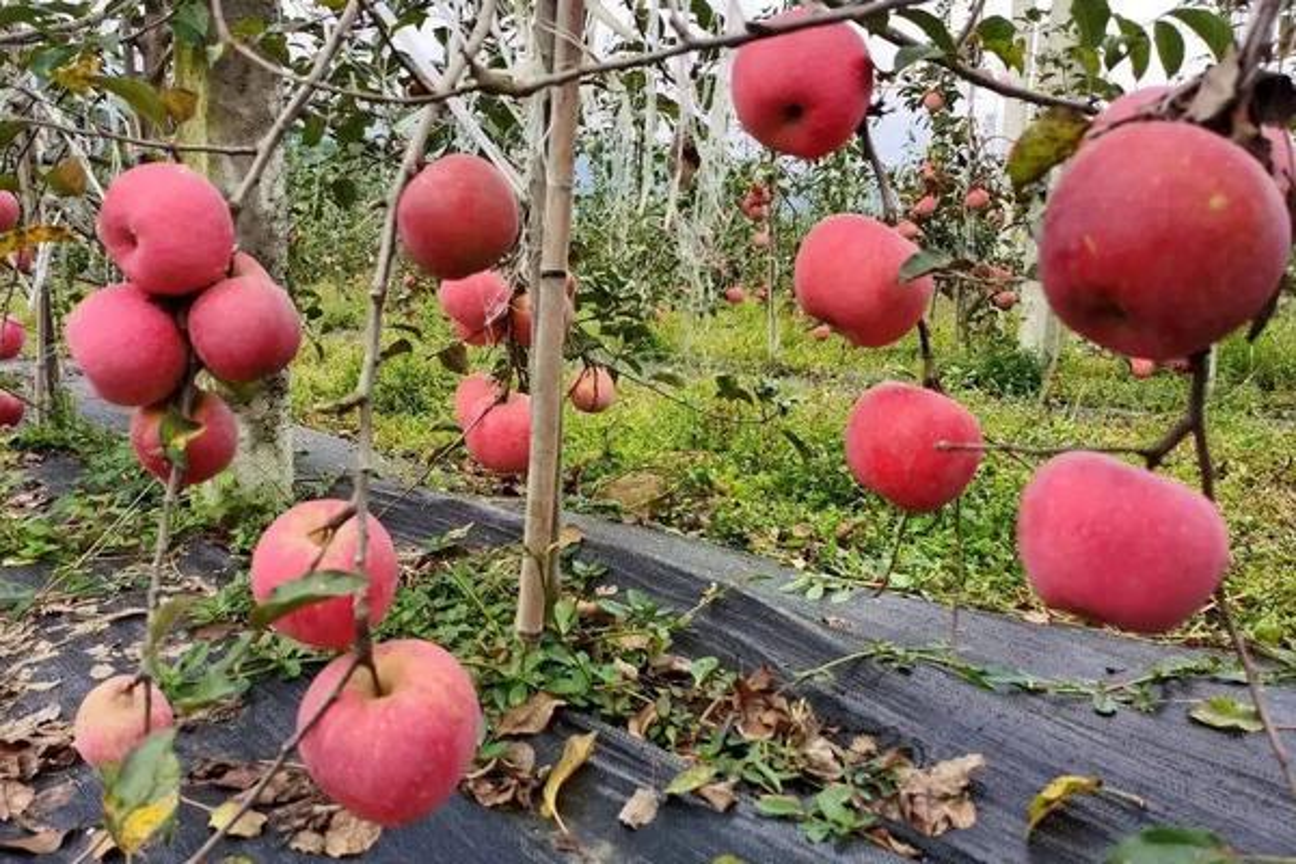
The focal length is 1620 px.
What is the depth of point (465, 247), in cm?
92.1
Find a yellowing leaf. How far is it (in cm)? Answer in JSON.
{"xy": [564, 772], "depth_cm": 128.5}
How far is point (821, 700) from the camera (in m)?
1.50
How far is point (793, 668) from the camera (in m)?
1.56
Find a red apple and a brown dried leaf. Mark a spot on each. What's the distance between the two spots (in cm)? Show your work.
Red apple: pixel (1163, 240), depth ≈ 54.5 cm
Brown dried leaf: pixel (940, 795), depth ≈ 129.0 cm
Difference in the image plane ≈ 36.0 cm
Depth difference = 129.0 − 54.5 = 74.5 cm
Distance = √(difference in the image plane² + depth difference²) = √(36.0² + 74.5²) = 82.7 cm
